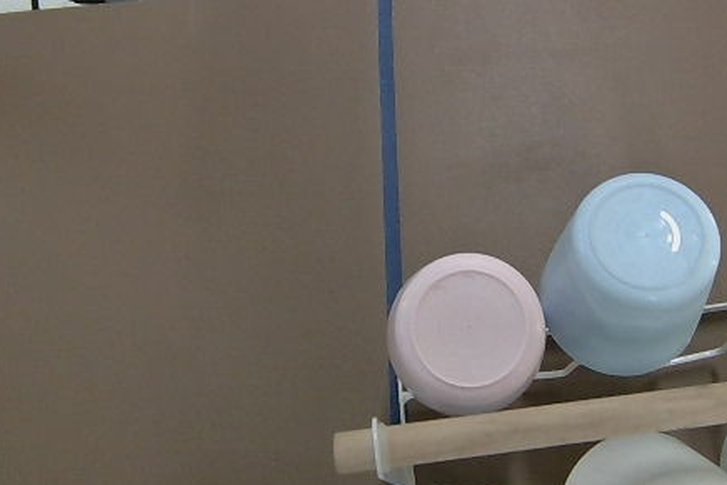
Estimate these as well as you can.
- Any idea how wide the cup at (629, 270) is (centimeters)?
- It measures about 6.2cm.
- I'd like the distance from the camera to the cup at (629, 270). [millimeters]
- Depth: 295mm.
